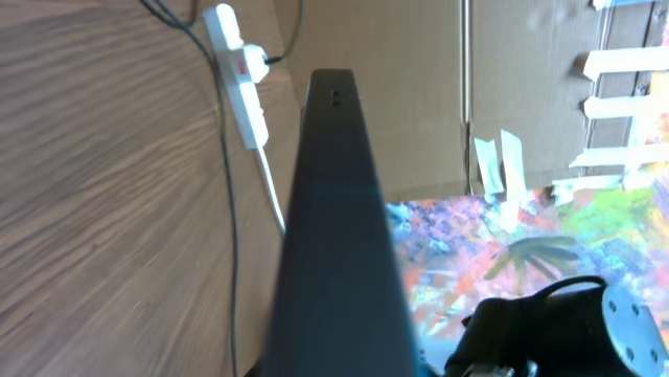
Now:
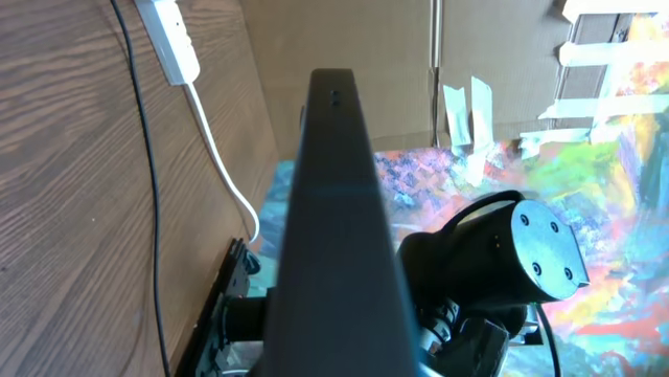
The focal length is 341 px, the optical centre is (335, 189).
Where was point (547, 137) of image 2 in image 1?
[579, 184]
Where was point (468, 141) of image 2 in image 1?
[501, 189]
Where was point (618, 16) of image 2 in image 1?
[637, 73]
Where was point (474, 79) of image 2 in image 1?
[503, 131]
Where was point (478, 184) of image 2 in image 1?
[512, 231]
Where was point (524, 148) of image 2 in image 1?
[557, 195]
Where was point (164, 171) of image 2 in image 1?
[241, 222]
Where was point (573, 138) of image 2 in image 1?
[606, 185]
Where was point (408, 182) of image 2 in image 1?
[443, 229]
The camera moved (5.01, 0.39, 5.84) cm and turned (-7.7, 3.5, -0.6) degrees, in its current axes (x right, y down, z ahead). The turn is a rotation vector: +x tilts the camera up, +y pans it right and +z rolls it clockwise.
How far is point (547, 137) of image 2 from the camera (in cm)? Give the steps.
In image 1: (579, 184)
Lens distortion: small
With the camera's turn undone = (579, 184) rotated by (7.7, -3.5, 0.6) degrees = (551, 141)
Shift in x = 551 − 547 = 4 px, too small to triangulate
Depth ≈ 91.8 cm
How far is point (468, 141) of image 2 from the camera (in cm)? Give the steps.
In image 1: (501, 189)
Lens distortion: small
With the camera's turn undone = (501, 189) rotated by (7.7, -3.5, 0.6) degrees = (477, 145)
Shift in x = 477 − 468 = 9 px, too small to triangulate
Depth ≈ 93.5 cm
